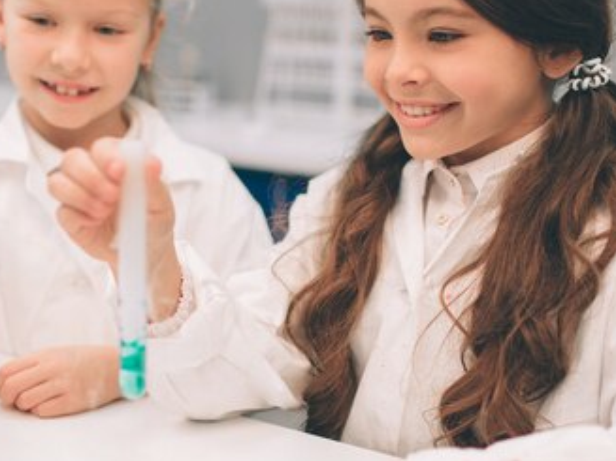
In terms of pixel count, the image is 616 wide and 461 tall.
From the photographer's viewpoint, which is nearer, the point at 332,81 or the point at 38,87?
the point at 38,87

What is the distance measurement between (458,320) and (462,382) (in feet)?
0.22

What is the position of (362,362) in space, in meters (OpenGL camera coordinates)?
(0.06, -0.15, -1.21)

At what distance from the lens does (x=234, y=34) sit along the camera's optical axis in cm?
321

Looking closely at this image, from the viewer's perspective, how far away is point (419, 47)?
1.03m

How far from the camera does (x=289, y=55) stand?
2.81m

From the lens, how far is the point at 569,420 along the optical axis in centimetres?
104

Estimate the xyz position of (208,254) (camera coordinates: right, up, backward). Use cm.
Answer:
(-15, -4, -154)

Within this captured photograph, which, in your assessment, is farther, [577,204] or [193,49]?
[193,49]

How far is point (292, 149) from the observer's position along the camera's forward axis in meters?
2.46

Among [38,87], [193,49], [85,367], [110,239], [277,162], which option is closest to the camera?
[110,239]

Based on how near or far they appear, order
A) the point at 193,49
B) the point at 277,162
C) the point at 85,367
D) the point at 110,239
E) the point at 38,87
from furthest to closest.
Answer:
the point at 193,49 → the point at 277,162 → the point at 38,87 → the point at 85,367 → the point at 110,239

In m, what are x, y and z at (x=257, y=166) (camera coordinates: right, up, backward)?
(-0.12, 0.15, -2.45)

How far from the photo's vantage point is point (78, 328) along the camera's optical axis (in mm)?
1432

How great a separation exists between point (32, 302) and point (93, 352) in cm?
45

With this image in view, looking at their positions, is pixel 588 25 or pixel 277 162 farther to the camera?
pixel 277 162

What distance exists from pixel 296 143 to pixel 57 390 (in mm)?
1601

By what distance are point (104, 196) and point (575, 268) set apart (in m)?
0.50

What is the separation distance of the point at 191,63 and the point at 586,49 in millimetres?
2126

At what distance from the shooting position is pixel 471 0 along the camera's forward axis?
101 centimetres

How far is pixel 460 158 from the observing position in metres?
1.18

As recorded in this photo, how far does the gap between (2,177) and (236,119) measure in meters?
1.56

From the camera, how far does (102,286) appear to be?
1.39m
